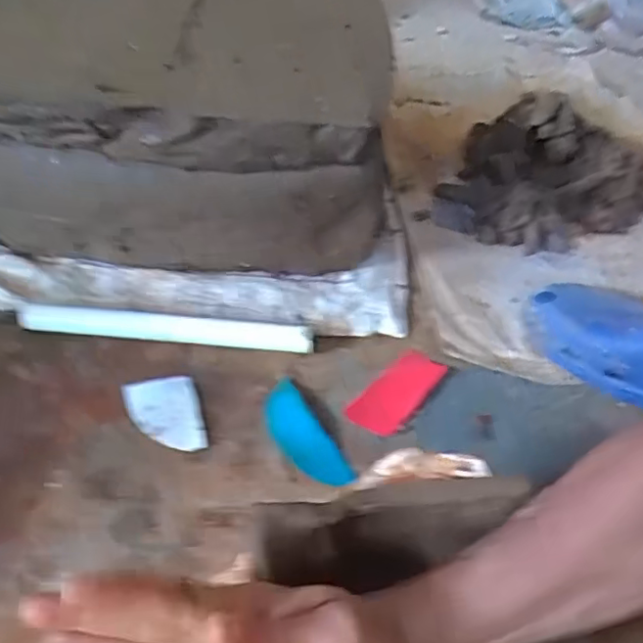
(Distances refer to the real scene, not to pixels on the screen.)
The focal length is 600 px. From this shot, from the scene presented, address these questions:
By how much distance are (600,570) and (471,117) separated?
797 mm

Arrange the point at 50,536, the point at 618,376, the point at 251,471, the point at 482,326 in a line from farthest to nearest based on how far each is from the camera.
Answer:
the point at 482,326
the point at 618,376
the point at 251,471
the point at 50,536

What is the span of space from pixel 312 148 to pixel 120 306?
23.8 cm

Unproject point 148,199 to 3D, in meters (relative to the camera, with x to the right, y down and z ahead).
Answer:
(-0.160, -0.113, 0.555)

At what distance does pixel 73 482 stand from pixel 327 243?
1.031ft

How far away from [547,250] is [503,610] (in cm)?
48.6

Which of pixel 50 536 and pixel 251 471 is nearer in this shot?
pixel 50 536

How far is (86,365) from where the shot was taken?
0.540 meters

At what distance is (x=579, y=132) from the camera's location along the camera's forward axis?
0.736 metres

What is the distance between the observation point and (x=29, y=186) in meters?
0.551

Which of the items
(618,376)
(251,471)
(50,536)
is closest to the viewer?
(50,536)

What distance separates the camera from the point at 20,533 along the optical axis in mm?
420

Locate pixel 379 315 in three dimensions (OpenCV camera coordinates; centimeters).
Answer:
(5.8, -0.6, 60.2)

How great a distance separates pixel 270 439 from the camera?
499 mm

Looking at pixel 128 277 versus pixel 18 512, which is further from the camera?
pixel 128 277

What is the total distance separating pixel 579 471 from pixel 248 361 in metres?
0.304

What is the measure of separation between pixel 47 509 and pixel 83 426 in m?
0.077

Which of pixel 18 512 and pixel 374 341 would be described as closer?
pixel 18 512

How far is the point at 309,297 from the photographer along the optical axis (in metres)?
0.619

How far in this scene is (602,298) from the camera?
582 mm

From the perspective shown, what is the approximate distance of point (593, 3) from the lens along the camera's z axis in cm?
113.4

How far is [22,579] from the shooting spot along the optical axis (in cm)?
40.0

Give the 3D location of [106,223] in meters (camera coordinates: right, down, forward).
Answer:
(-0.209, -0.095, 0.581)
